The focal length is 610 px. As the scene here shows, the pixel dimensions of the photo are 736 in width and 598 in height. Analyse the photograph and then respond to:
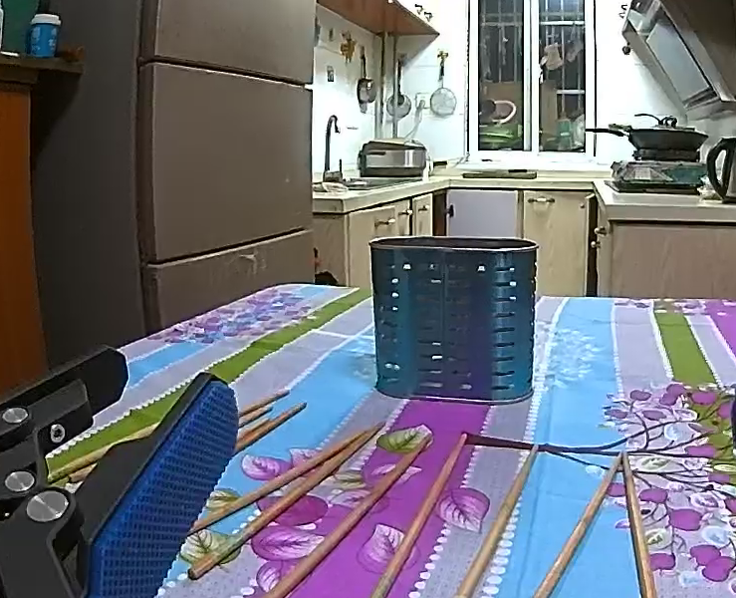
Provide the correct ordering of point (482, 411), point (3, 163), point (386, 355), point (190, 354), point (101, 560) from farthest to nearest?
1. point (3, 163)
2. point (190, 354)
3. point (386, 355)
4. point (482, 411)
5. point (101, 560)

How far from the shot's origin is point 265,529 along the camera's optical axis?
0.358m

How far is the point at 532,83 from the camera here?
349.5 cm

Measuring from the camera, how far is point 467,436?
1.563 ft

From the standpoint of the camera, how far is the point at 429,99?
3563mm

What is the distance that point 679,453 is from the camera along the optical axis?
407mm

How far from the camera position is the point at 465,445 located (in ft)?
1.519

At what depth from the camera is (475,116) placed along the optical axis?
363.3 centimetres

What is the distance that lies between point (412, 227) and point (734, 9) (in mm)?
1616

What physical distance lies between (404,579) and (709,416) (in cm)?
30.4

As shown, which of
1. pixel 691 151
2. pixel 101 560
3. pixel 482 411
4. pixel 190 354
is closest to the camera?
pixel 101 560

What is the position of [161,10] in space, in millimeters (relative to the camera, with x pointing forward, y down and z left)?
(940, -475, 377)

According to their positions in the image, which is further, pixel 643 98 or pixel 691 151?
pixel 643 98

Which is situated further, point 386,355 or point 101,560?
point 386,355

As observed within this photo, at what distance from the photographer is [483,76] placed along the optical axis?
140.18 inches

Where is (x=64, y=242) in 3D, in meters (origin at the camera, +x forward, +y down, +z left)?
(1.137, -0.089, 0.621)

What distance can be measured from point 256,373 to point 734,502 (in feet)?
1.504

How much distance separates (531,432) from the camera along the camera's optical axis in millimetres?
476

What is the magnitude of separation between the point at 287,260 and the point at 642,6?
1.948 metres

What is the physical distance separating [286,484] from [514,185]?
2.893m

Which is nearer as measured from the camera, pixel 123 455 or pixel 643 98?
pixel 123 455

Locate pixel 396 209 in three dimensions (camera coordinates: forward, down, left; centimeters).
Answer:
(237.5, -34.5, -11.1)

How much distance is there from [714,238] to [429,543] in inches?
61.26
